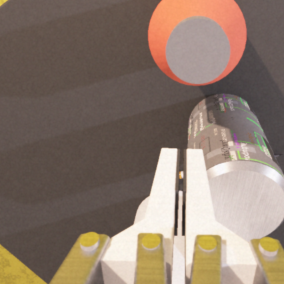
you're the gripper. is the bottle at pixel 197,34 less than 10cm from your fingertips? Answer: Yes.
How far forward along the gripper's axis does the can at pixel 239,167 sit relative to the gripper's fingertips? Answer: 3.8cm.
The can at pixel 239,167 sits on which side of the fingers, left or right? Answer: Right.
